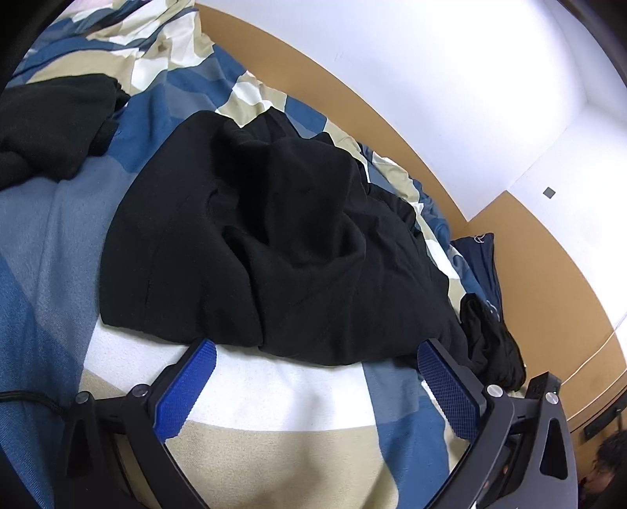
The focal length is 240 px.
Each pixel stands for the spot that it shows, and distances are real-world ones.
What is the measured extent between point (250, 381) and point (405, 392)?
0.552 feet

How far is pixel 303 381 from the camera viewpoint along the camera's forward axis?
0.157m

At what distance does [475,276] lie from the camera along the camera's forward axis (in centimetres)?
95.4

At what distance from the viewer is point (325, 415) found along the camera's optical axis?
5.84 inches

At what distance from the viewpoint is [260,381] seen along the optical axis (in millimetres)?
137

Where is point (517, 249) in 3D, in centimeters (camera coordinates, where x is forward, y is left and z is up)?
(88.9, -102.1, 9.3)

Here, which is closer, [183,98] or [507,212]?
[183,98]

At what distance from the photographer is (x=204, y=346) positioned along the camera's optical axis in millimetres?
102

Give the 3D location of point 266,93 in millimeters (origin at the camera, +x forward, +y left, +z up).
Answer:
(563, 142, 516)

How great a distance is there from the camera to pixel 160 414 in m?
0.056

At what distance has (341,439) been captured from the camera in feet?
0.463

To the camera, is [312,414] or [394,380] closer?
[312,414]

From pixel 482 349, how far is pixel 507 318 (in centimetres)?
67.6

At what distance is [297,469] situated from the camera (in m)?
0.107

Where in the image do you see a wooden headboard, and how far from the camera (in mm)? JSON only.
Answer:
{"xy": [353, 102], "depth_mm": 754}

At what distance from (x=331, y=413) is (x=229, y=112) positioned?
0.476 metres

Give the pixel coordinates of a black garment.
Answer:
[274,243]

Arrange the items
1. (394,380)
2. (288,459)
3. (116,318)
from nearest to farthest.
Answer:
(116,318) < (288,459) < (394,380)

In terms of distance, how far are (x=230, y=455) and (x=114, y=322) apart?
91 mm
